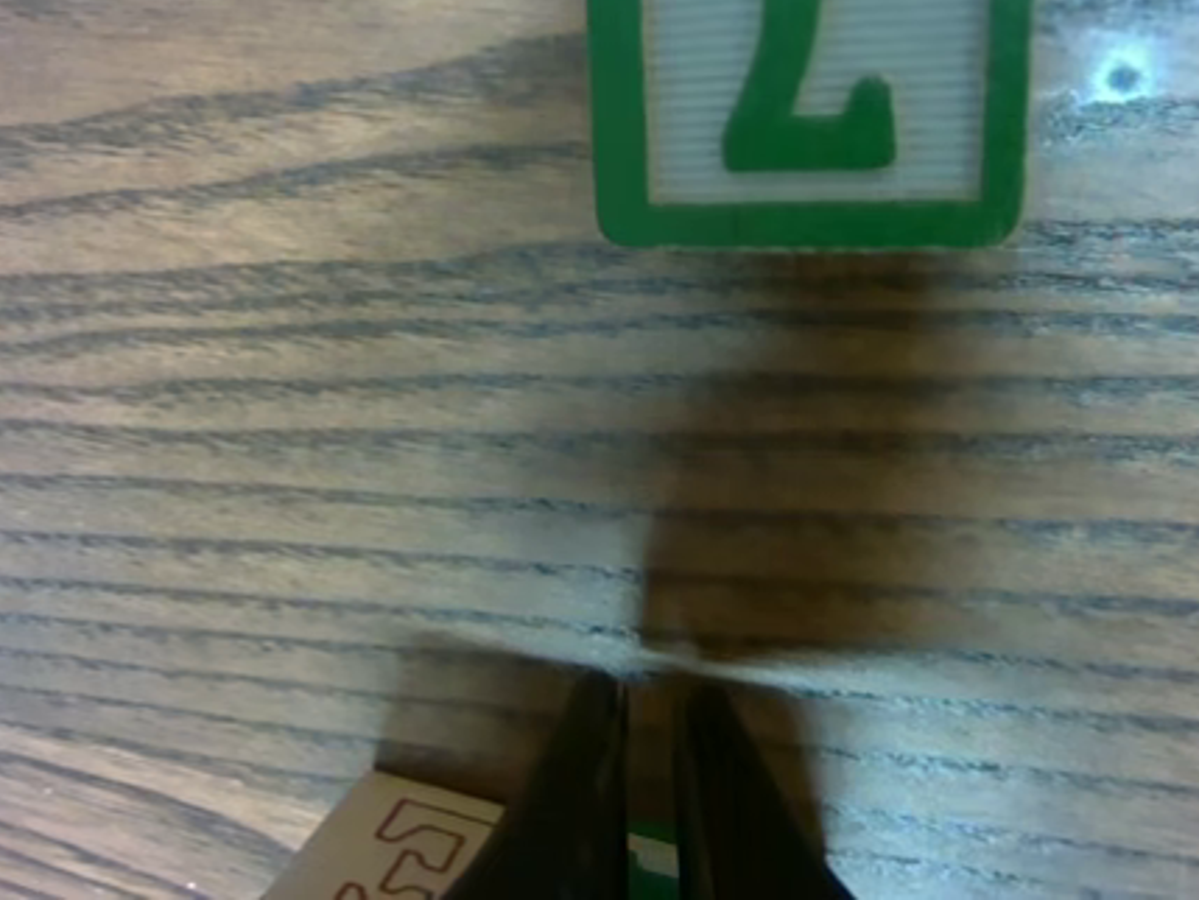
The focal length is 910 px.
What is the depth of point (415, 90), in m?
0.097
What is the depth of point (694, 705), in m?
0.087
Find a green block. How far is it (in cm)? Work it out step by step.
Pixel: (809, 18)
Edge pixels: (591, 71), (1027, 71)
Apparent size = 1027 - 591 = 436 px
True size ≈ 2.9 cm
Distance from the camera = focal length * true size / apparent size = 910 * 2.9 / 436 = 6.1 cm
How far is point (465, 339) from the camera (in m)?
0.103
